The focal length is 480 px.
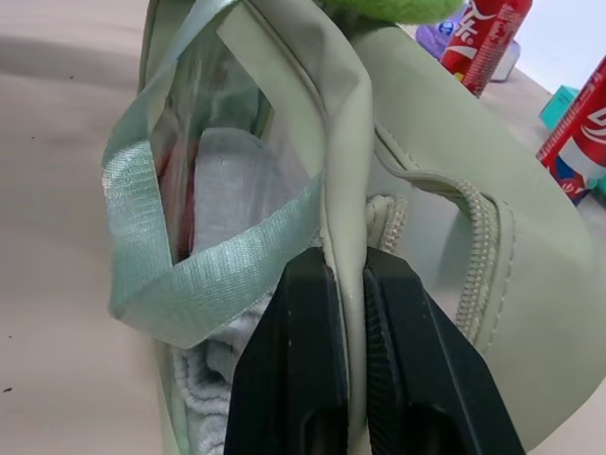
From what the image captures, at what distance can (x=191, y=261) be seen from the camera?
0.415 ft

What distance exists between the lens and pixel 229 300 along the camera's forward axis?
0.405ft

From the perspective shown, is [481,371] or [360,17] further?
[360,17]

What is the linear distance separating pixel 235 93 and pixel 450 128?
0.095m

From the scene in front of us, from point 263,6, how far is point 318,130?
0.056 metres

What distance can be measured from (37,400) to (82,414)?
1.8 centimetres

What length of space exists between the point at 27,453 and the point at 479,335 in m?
0.170

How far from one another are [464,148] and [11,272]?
0.705 ft

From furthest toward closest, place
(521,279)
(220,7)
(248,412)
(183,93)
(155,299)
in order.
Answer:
(183,93)
(220,7)
(155,299)
(521,279)
(248,412)

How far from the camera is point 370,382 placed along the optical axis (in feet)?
0.240

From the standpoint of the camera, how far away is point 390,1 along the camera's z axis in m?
0.142

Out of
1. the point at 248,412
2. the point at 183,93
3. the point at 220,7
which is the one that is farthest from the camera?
the point at 183,93

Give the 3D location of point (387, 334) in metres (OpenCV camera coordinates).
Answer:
(0.012, 0.015, 0.069)

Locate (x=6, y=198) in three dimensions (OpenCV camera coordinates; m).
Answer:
(-0.164, -0.016, 0.260)

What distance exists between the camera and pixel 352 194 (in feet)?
0.308

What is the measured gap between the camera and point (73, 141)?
12.27 inches

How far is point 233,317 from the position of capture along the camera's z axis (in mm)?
125

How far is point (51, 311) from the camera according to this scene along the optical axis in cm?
21.8

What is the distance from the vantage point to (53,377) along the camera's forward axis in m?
0.197

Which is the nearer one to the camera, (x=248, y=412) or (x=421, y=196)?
(x=248, y=412)

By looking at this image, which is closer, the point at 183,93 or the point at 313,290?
the point at 313,290

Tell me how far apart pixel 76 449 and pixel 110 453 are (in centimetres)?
1.2

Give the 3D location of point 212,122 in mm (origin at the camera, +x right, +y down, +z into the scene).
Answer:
(-38, -44, 200)
